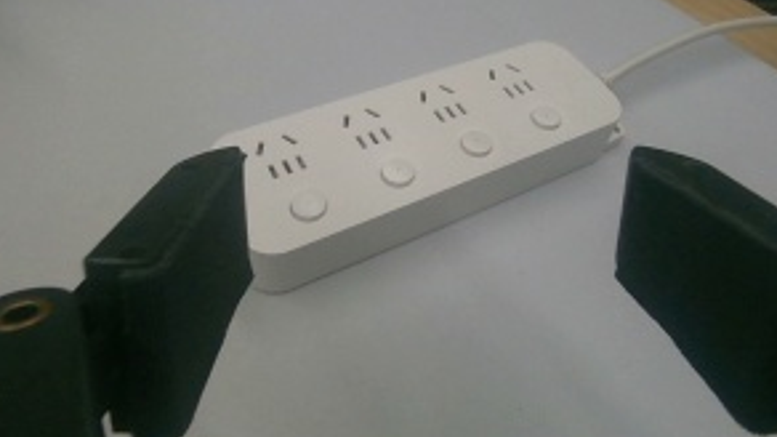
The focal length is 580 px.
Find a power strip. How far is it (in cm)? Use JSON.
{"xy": [392, 161], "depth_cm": 25.4}
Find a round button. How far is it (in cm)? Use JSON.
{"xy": [310, 203], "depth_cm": 23.5}
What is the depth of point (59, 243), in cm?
24.9
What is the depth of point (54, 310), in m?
0.06
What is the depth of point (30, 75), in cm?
31.0
